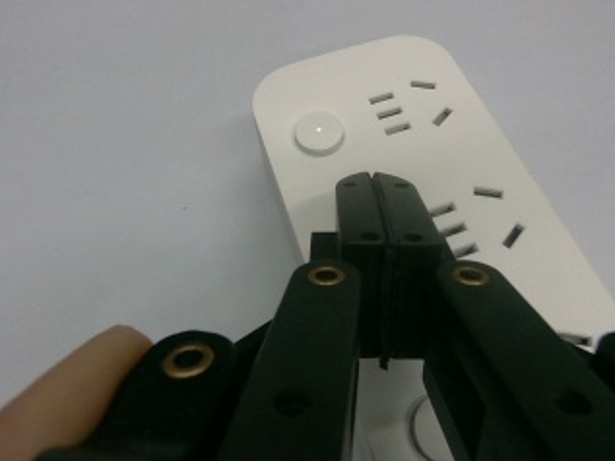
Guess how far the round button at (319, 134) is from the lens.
12.9 cm
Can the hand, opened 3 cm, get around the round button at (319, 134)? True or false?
true
